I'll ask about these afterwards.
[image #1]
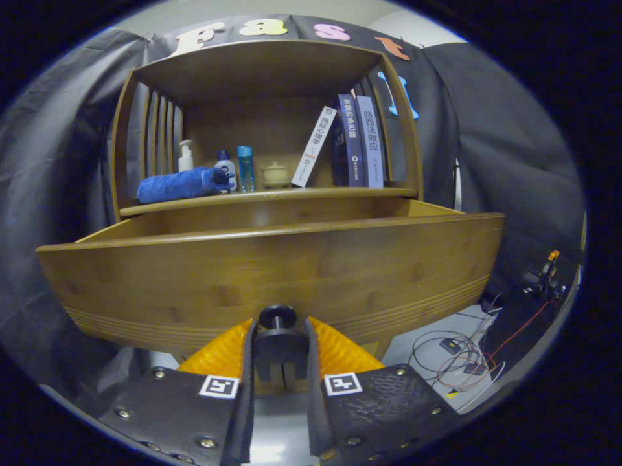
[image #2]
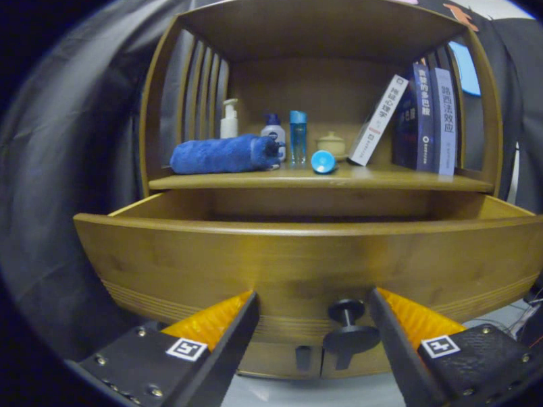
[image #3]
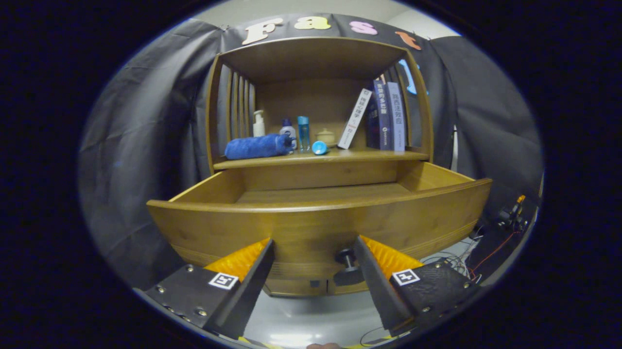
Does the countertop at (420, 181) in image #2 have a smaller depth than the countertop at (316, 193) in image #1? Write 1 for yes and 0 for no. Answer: 1
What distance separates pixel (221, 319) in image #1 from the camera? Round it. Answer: 13 centimetres
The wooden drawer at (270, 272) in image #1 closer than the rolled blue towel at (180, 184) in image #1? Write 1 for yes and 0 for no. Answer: 1
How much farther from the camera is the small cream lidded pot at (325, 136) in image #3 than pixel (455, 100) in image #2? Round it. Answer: 27 centimetres
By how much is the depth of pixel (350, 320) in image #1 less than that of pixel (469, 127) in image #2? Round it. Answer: 35 centimetres
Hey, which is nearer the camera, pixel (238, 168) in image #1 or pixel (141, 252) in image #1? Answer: pixel (141, 252) in image #1
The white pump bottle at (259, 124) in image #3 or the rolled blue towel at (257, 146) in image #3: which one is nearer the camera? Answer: the rolled blue towel
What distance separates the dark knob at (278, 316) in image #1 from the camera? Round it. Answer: 14 centimetres
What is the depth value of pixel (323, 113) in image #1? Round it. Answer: 45 centimetres
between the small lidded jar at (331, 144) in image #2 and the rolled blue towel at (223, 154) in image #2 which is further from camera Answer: the small lidded jar
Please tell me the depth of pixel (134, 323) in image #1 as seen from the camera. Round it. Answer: 12 centimetres
